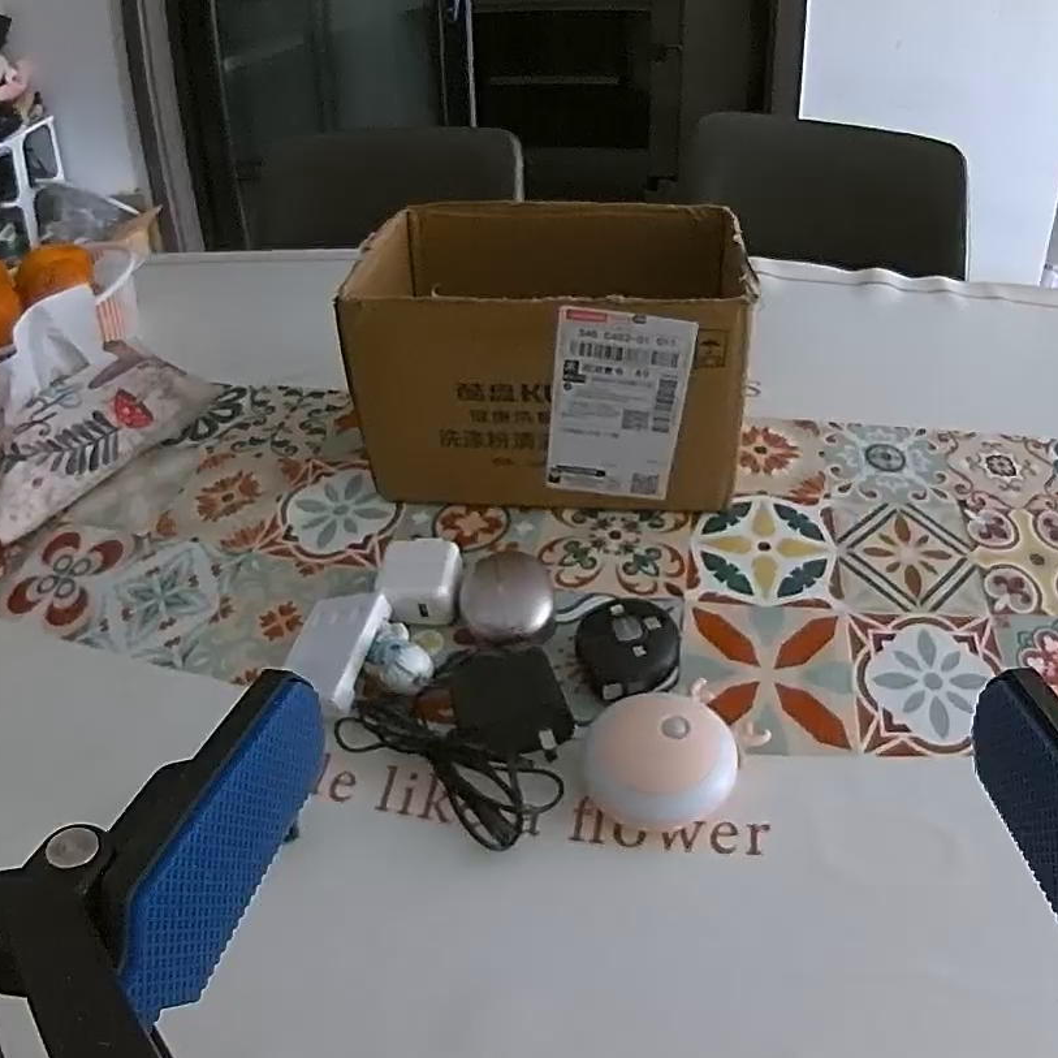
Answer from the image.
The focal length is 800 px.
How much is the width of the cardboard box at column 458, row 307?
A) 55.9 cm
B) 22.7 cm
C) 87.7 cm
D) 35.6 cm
B
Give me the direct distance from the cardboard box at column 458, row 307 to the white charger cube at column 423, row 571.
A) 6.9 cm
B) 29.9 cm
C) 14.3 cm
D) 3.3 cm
C
